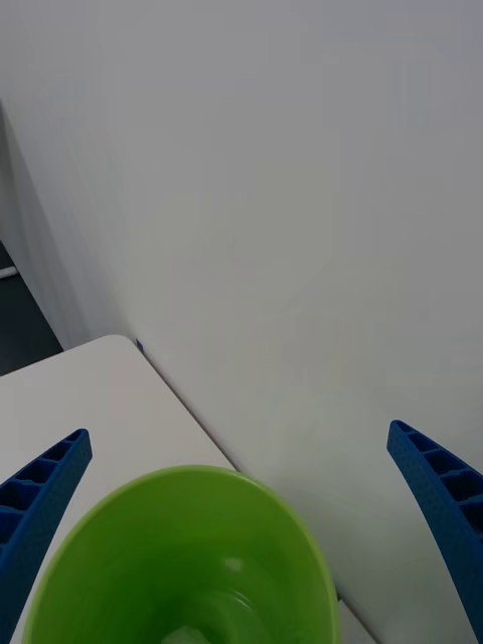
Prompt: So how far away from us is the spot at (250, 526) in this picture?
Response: 29.1 centimetres

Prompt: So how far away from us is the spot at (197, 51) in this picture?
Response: 30.1 centimetres

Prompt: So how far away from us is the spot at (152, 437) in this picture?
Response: 54.6 centimetres

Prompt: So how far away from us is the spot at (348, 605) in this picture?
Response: 41.6 centimetres

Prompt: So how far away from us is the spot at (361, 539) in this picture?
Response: 35.4 centimetres

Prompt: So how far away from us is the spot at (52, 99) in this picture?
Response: 61.8 centimetres

